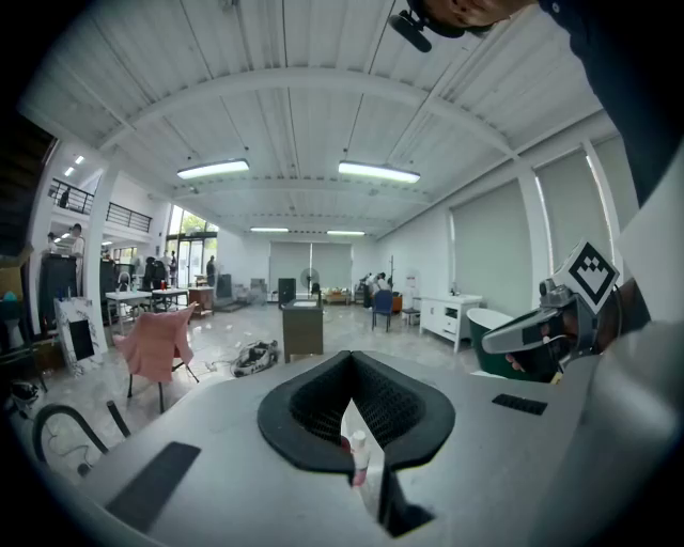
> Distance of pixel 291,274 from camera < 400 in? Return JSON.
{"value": true}
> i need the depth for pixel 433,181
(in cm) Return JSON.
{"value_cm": 252.3}
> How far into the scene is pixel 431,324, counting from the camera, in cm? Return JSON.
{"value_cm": 263.4}
